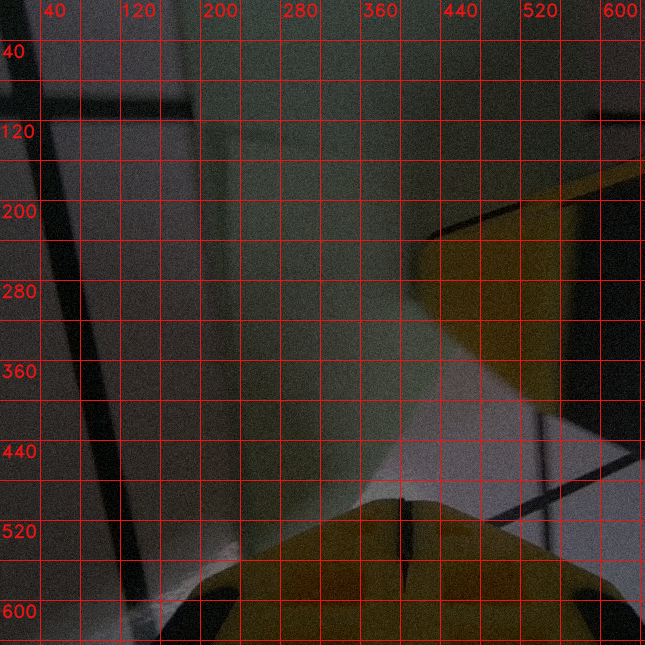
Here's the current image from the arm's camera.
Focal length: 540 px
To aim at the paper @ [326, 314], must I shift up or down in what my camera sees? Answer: Up, toward the paper @ [326, 314].
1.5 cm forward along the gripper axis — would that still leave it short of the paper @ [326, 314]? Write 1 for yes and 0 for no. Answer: 1
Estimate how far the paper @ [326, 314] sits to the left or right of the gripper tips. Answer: It comes to 1.6 cm to the left.
